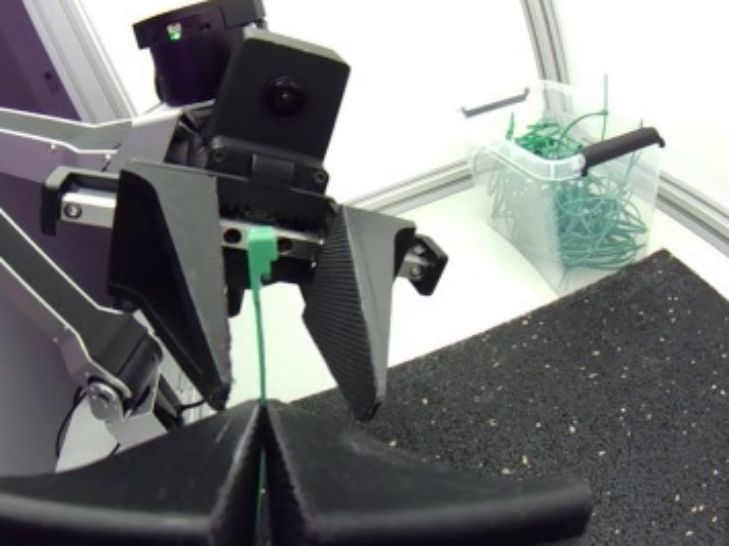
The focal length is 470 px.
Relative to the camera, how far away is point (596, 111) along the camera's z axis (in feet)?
1.697

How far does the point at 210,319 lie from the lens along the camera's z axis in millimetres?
111

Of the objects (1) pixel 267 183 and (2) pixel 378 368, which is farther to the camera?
(1) pixel 267 183

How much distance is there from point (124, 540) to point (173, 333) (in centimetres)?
11.0

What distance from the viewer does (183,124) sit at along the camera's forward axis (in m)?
0.215

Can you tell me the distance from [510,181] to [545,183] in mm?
101

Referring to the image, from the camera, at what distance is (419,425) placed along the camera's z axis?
0.408 m

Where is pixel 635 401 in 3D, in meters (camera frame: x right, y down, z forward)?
(0.246, 0.108, 0.354)

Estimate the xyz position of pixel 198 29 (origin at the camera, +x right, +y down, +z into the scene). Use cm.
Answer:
(-7.2, -11.5, 18.7)

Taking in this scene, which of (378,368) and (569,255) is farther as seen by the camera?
(569,255)

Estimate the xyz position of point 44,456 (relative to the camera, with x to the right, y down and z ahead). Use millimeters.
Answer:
(-1182, 710, 1363)

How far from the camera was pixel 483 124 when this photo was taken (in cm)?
64.3

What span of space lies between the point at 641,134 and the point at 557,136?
0.180m

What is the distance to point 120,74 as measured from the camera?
607 millimetres

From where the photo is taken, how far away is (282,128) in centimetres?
17.6

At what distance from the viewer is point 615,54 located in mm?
595

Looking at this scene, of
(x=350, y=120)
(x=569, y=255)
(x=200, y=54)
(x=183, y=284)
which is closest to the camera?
(x=183, y=284)

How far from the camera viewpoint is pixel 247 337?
23.97 inches

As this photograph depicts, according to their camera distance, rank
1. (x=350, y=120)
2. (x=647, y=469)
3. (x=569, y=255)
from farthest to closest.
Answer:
(x=350, y=120)
(x=569, y=255)
(x=647, y=469)

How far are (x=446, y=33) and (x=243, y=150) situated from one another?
66.6 centimetres

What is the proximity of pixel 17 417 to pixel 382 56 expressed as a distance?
166.9cm

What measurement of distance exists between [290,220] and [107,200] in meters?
0.070
